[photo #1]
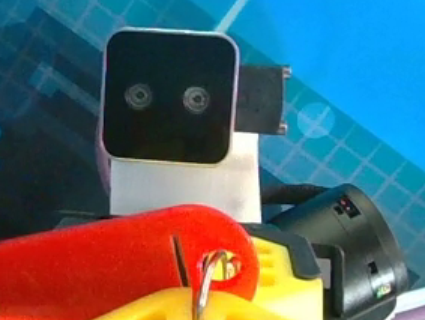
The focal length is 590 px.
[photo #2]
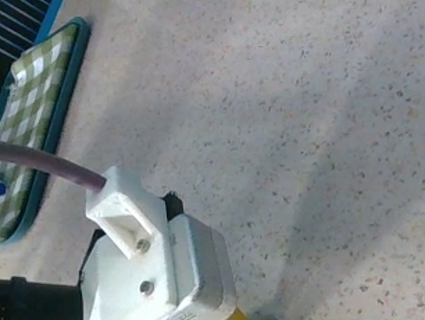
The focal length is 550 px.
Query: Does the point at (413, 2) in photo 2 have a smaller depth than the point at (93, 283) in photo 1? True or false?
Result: False.
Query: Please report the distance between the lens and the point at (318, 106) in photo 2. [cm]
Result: 35.7
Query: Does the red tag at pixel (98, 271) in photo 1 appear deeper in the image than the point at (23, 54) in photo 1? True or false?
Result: False.
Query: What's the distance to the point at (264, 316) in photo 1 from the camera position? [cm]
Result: 8.3
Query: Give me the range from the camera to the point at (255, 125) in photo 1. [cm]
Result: 19.1
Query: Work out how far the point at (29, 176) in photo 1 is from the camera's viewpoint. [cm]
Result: 73.5
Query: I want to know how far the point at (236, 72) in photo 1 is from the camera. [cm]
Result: 18.0
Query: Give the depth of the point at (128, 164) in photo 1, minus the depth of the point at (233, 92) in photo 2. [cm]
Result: -24.2
